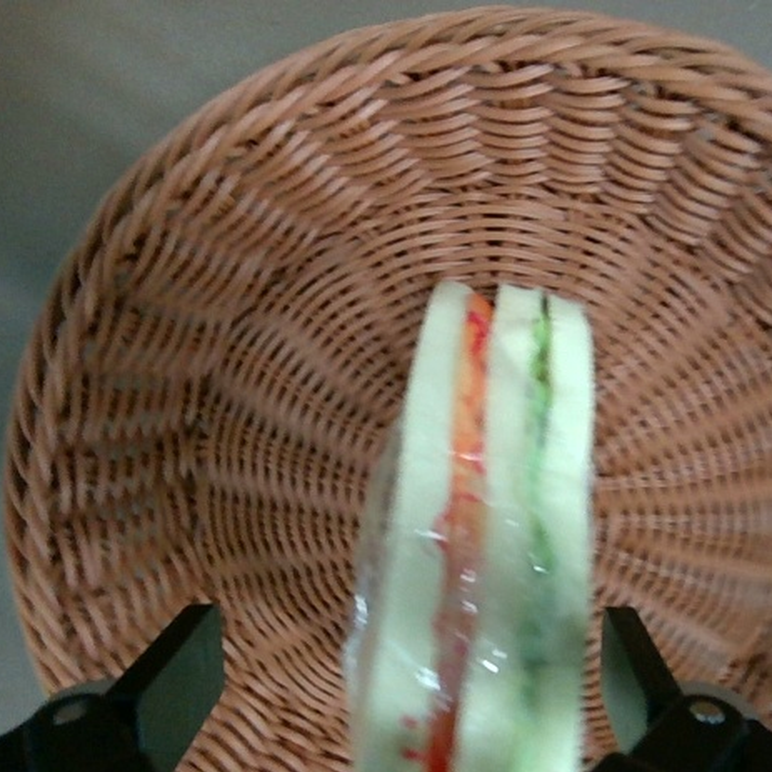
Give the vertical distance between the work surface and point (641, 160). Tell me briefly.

Relative to the work surface, the height of point (641, 160) is 3.3 cm.

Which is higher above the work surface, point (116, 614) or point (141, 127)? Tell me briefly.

Of point (116, 614) and point (141, 127), point (116, 614) is higher.

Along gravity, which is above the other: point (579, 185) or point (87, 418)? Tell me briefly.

Of point (579, 185) and point (87, 418), point (87, 418) is higher.

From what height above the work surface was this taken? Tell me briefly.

The lens's height over the work surface is 23.4 cm.

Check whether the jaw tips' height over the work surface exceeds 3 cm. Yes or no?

yes

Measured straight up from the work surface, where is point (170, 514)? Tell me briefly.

Measured up from the work surface, point (170, 514) is at 1.8 cm.

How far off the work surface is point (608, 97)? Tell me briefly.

Relative to the work surface, the height of point (608, 97) is 4.7 cm.

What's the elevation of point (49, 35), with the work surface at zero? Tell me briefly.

Relative to the work surface, the height of point (49, 35) is 0.0 cm.

